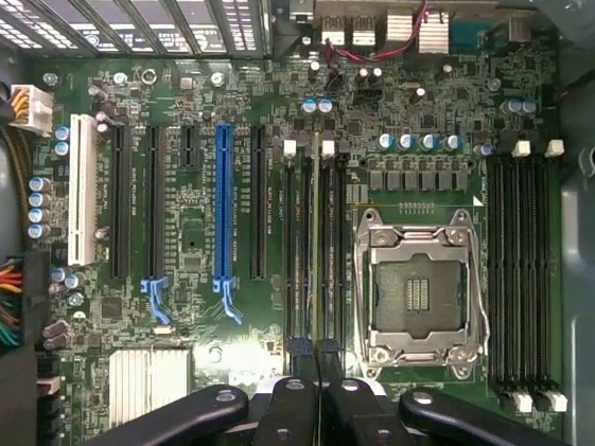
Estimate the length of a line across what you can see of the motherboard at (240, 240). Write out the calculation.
Actual size ≈ 32.2 cm
Edge pixels: (36, 244), (559, 235)
Size in the image = √((559 - 36)² + (244 - 235)²) = 523 px
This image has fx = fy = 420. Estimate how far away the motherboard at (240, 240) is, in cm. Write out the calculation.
Distance from the camera = focal length × actual size / size in the image = 420 × 32.2 / 523 = 25.9 cm
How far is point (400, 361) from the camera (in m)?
0.250
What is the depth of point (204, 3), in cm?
19.0
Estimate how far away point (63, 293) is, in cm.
24.9
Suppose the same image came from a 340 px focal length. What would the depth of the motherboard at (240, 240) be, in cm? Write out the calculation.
Distance from the camera = focal length × actual size / size in the image = 340 × 32.2 / 523 = 20.9 cm
